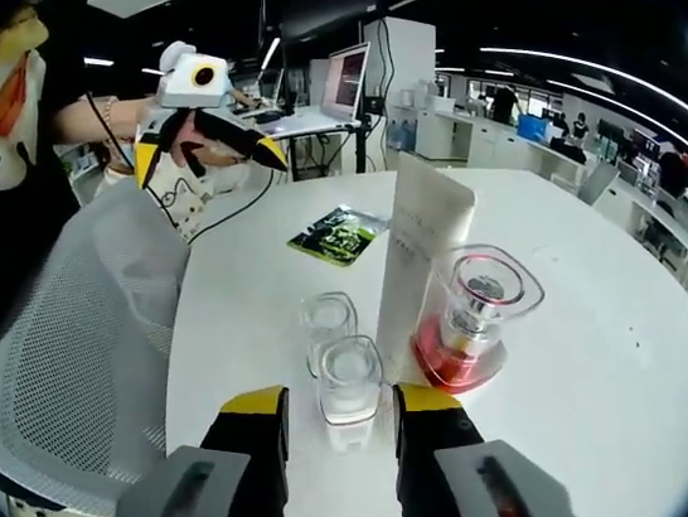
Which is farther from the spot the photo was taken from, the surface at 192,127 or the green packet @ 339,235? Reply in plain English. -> The green packet @ 339,235 lies farther out.
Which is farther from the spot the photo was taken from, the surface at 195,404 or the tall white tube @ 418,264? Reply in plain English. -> The surface at 195,404 lies farther out.
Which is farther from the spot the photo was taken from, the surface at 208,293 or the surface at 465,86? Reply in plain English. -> The surface at 465,86 lies farther out.
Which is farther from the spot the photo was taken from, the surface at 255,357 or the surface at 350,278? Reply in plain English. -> The surface at 350,278 lies farther out.
